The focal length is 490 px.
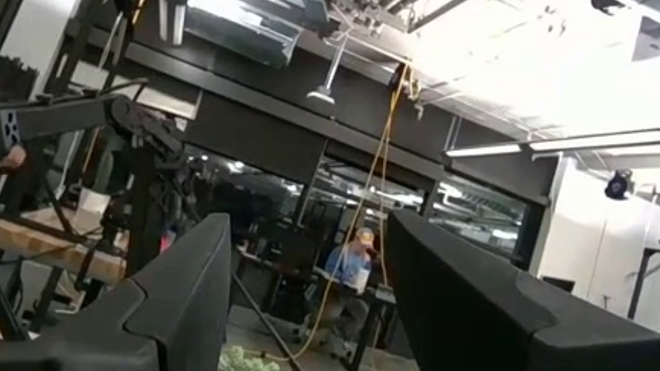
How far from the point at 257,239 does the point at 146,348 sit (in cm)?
485.8

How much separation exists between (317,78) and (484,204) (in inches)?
86.02

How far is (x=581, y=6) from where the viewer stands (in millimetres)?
3401

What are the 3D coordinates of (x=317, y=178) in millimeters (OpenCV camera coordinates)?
(-147, -74, 5016)

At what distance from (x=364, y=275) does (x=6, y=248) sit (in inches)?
144.64

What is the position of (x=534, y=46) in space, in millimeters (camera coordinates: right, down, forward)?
(1570, -1085, 3957)

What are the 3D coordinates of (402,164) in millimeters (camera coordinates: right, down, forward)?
(728, -221, 5247)

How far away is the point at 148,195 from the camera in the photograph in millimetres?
675

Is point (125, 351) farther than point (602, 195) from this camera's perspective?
No

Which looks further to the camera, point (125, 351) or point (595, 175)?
point (595, 175)

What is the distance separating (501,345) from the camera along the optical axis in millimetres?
69

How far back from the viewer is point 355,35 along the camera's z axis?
4.499m

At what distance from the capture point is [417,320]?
94 mm

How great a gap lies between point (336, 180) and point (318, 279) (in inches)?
39.33

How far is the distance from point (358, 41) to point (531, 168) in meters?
2.314

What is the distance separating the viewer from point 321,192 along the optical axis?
500.8 centimetres

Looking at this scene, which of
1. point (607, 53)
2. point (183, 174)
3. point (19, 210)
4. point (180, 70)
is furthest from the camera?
point (180, 70)

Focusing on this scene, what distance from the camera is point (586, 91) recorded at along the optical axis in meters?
4.321

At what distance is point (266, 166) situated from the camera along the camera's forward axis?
491.4cm

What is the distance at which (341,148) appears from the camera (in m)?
5.123

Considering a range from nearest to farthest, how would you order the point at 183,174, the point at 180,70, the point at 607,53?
the point at 183,174 < the point at 607,53 < the point at 180,70

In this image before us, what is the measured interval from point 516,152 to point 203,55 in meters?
3.386
